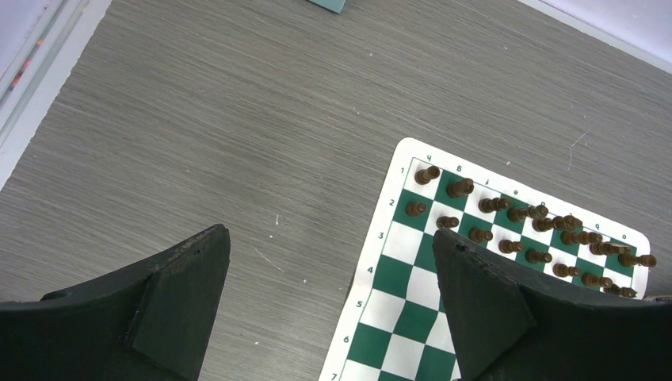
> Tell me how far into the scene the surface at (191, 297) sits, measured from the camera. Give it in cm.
Depth: 10.9 cm.
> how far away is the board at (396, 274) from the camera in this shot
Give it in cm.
It's about 35.6 cm away.
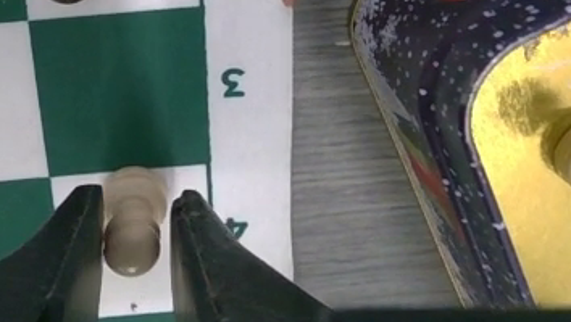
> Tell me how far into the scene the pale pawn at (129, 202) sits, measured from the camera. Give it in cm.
Depth: 14.5 cm.
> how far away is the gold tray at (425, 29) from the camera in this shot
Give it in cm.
It's about 12.0 cm away.
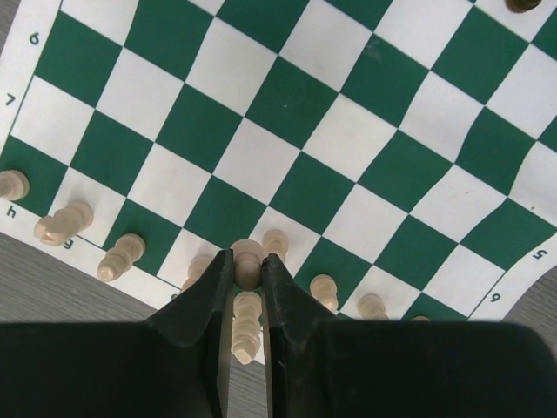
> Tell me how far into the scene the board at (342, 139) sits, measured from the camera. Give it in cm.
Depth: 21.3 cm.
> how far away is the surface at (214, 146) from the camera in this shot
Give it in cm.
It's about 21.1 cm away.
